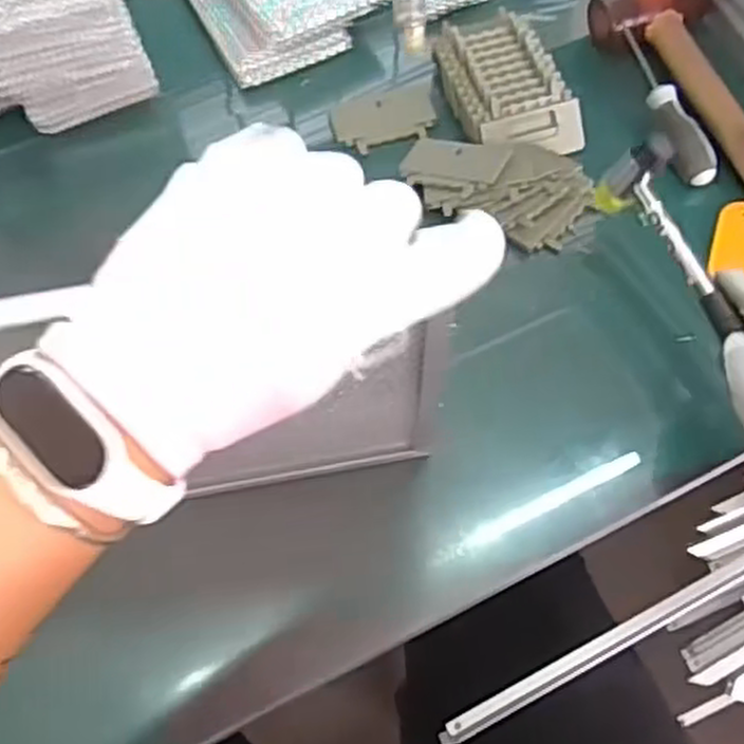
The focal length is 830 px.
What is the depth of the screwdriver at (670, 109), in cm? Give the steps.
Edges: (625, 27), (705, 186)
Physical size across the view ≈ 14.7 cm
Apparent size = √((705 − 625)² + (186 − 27)²) = 178 px
Distance = focal length × physical size / apparent size = 830 × 14.7 / 178 = 68.5 cm
